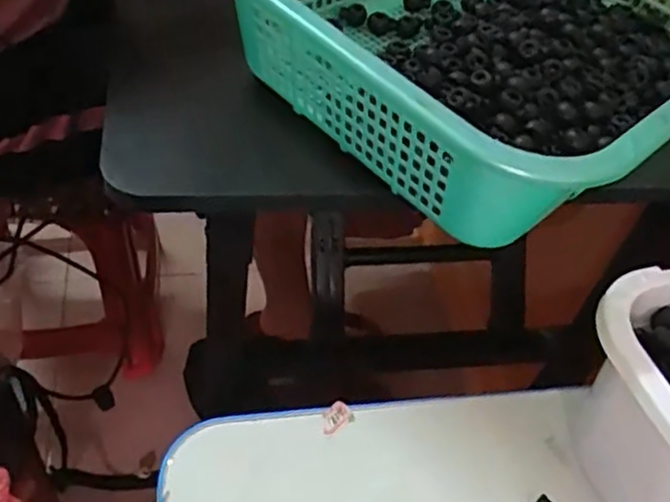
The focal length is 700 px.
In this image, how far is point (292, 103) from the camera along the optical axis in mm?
472

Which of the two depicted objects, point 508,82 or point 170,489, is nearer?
point 170,489

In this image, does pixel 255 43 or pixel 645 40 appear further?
pixel 645 40

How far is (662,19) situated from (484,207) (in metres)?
0.327

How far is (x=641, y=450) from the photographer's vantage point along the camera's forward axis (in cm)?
42.3

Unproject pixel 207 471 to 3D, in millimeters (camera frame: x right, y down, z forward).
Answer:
(-76, 130, 414)

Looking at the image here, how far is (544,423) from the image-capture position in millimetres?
463

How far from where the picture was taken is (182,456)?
419 mm

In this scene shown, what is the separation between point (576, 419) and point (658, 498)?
6.5 centimetres

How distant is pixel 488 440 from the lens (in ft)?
1.476

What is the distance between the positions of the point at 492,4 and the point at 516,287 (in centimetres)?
25.1

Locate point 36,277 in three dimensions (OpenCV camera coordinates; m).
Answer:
(-0.562, 0.049, 1.288)

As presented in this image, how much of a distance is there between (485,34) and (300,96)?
0.549 feet

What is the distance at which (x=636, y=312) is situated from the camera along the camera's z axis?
0.407 m

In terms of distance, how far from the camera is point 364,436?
44.3cm

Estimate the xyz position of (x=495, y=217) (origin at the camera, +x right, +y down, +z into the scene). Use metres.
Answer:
(0.089, -0.019, 0.393)

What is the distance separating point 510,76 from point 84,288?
39.51 inches

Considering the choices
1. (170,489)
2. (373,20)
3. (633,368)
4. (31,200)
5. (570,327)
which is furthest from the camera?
(31,200)

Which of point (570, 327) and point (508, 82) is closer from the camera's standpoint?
point (508, 82)

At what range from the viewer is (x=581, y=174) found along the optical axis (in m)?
0.335

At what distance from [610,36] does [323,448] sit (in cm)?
38.3

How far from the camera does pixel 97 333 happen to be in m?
1.061

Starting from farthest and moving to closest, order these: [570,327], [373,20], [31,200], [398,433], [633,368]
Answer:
1. [31,200]
2. [570,327]
3. [373,20]
4. [398,433]
5. [633,368]
